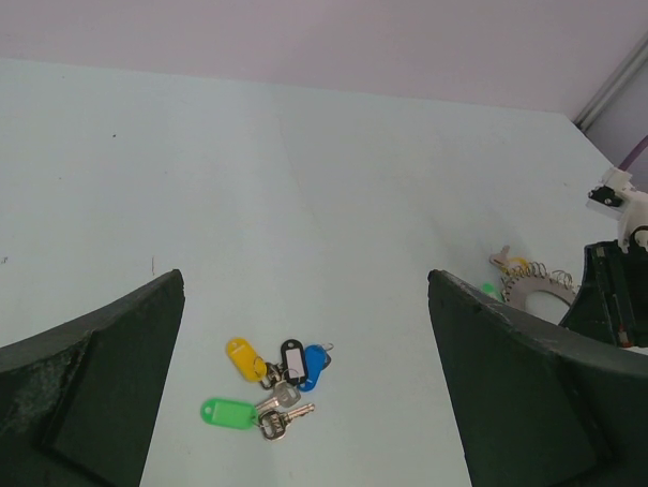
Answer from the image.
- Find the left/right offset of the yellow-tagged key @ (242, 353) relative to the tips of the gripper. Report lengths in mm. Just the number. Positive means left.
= +60
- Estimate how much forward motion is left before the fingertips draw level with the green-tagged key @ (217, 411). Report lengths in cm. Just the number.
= 2.8
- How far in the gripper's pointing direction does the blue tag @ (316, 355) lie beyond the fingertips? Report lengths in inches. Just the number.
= 3.4
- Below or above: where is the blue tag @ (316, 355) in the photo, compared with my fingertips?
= below
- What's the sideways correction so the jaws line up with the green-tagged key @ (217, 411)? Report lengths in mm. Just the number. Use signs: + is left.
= +76
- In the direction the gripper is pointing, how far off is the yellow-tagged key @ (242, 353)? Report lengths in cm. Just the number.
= 8.1
